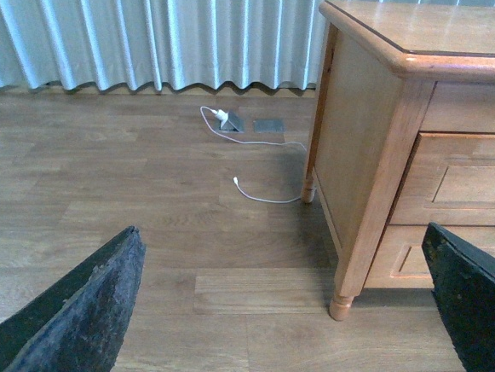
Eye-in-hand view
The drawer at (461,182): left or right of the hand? right
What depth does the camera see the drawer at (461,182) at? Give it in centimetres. 45.4 cm
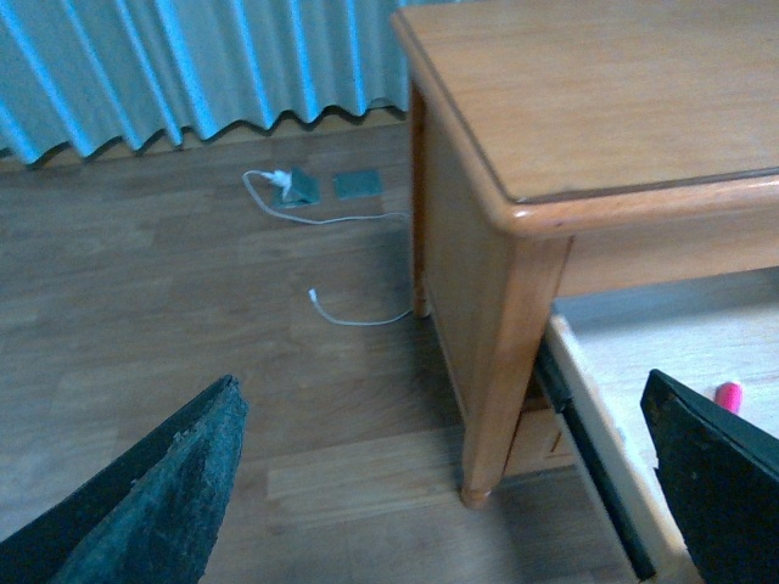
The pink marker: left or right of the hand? right
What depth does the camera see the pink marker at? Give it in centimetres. 40.0 cm
